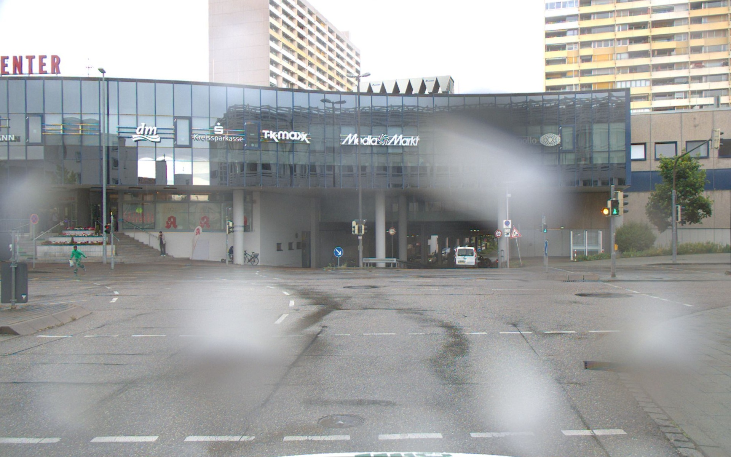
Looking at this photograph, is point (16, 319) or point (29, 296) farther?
point (29, 296)

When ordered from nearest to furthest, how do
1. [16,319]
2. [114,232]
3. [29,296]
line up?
1. [16,319]
2. [29,296]
3. [114,232]

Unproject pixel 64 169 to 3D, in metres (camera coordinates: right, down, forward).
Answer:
(-20.71, -3.54, 41.54)

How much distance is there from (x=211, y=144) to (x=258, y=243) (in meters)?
9.45

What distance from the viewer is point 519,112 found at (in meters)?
47.5

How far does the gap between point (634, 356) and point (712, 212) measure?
50.2 meters

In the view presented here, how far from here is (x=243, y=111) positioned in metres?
44.1

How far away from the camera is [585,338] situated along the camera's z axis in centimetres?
888

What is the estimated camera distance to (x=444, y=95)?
47.6 meters

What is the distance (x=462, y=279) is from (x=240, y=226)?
2804 cm

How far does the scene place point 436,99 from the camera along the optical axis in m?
47.5

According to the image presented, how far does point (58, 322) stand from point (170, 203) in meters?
38.5

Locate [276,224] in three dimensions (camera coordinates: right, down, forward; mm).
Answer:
(-8126, 3, 52400)

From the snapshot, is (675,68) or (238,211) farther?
(238,211)

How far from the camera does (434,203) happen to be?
5765 centimetres

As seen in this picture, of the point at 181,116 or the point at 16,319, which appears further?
the point at 181,116

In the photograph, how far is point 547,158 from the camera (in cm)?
4733

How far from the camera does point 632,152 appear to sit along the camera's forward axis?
2082 inches

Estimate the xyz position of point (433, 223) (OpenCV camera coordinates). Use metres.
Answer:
(6.80, -0.11, 67.56)

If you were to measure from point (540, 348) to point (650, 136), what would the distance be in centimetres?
4977

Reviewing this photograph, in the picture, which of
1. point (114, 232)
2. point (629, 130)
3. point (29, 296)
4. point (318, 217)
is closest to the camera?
point (29, 296)

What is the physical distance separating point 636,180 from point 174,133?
37.8 m

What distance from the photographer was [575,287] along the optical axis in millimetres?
17905
